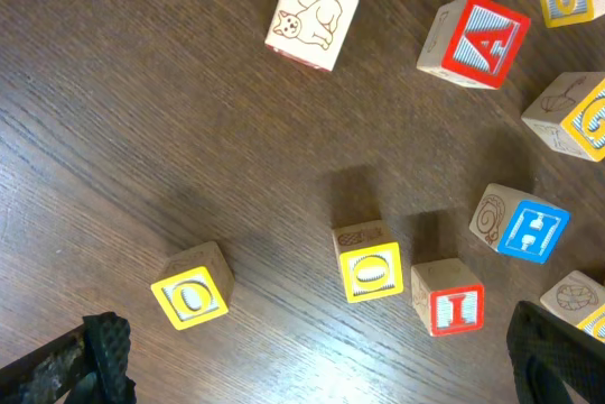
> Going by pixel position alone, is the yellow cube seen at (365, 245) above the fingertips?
Yes.
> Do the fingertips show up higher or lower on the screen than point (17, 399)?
In the photo, the fingertips appear higher than point (17, 399).
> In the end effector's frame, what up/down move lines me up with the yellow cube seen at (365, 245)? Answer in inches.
It's 1.1 in down in the gripper's frame.
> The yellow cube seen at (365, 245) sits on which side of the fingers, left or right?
It's right for the yellow cube seen at (365, 245).
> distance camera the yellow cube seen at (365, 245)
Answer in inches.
I'd say 7.3 in.
